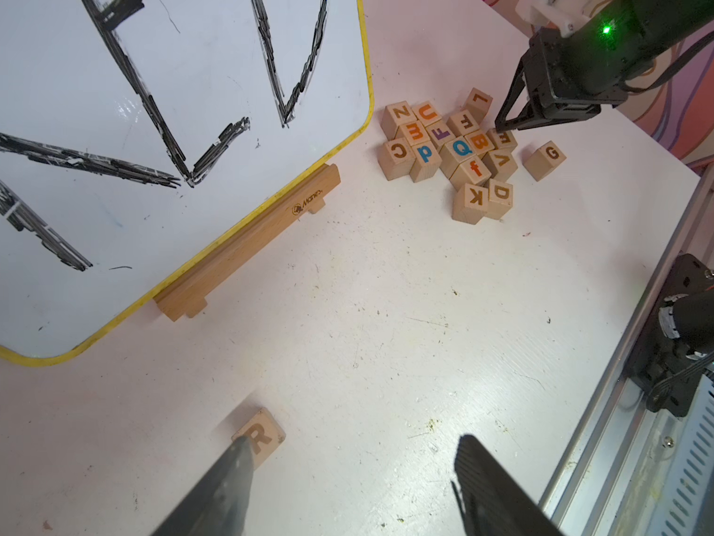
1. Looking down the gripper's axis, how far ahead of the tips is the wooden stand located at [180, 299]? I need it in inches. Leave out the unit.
5.8
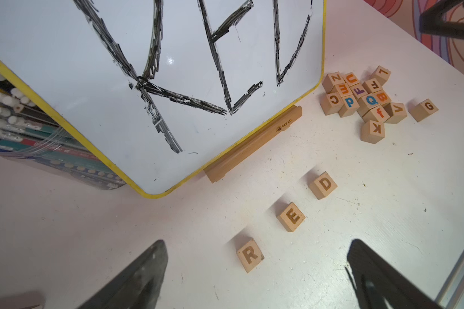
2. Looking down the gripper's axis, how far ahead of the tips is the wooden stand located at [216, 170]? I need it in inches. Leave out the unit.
6.6
